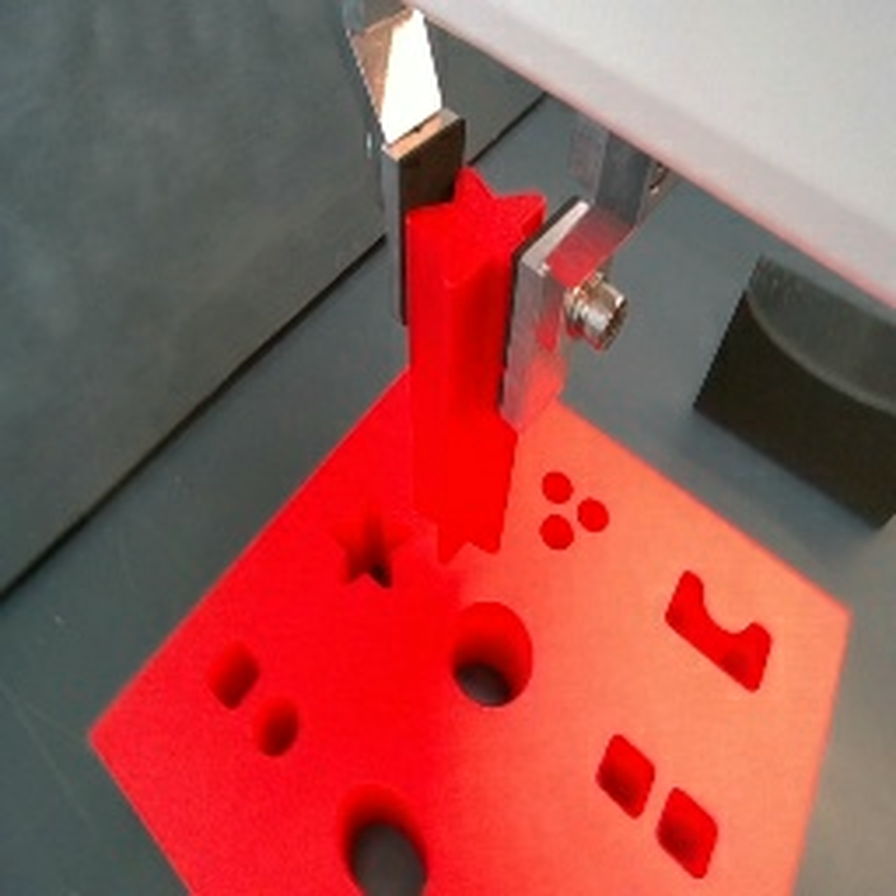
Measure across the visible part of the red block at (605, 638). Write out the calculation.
Real size ≈ 29.1 cm
Opposite edges: (173, 638), (845, 638)
Apparent size = 845 - 173 = 672 px
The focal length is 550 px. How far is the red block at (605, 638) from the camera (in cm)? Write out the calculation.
Distance from the camera = focal length · real size / apparent size = 550 · 29.1 / 672 = 23.8 cm
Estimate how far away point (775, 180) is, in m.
0.063
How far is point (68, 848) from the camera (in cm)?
23.4
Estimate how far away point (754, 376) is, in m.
0.332
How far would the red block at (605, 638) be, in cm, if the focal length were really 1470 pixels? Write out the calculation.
Distance from the camera = focal length · real size / apparent size = 1470 · 29.1 / 672 = 63.7 cm
